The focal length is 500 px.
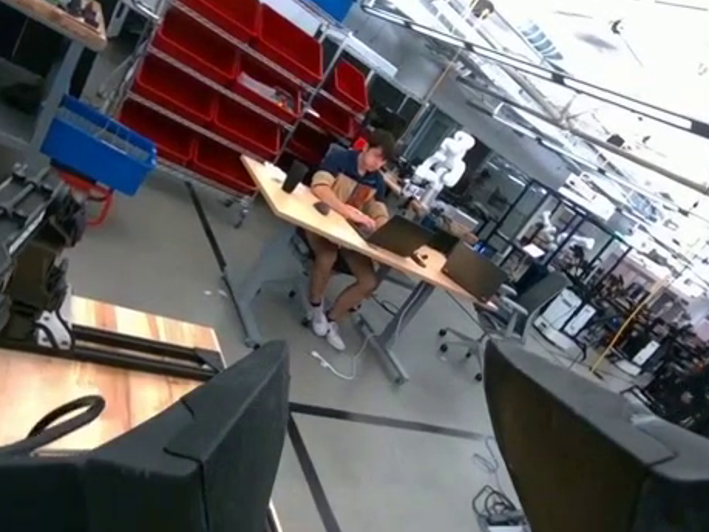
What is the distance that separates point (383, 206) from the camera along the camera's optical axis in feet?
10.592

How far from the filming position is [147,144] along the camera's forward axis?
273.8 cm

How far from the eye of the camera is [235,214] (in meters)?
4.123

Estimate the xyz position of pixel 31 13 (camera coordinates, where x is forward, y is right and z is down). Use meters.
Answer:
(1.972, -1.312, -1.025)

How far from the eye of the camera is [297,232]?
2980 millimetres

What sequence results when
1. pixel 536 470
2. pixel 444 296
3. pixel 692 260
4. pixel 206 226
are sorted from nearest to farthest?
pixel 536 470, pixel 206 226, pixel 692 260, pixel 444 296

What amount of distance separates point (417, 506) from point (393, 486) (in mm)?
144

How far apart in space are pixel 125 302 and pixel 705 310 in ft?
15.514

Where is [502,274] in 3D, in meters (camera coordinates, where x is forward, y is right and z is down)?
(3.062, 0.891, 0.052)

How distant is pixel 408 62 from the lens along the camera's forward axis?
537.0 centimetres

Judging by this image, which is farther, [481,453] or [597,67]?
[597,67]

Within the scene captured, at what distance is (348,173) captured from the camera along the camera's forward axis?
3156 millimetres

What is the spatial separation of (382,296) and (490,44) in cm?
282.9

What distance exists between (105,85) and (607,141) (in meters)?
4.452

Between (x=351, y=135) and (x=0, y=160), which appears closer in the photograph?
(x=0, y=160)

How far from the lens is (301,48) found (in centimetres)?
366.9

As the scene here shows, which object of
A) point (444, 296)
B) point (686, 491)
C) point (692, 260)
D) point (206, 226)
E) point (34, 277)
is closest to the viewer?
point (686, 491)

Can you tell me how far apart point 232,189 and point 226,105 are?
2.043ft

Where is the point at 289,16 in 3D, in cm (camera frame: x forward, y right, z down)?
(368.9, -48.5, -184.7)

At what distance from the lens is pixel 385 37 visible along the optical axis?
17.340 feet

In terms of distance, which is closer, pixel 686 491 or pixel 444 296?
pixel 686 491

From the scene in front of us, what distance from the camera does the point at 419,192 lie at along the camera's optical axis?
12.205 feet

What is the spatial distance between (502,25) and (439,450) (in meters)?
4.175
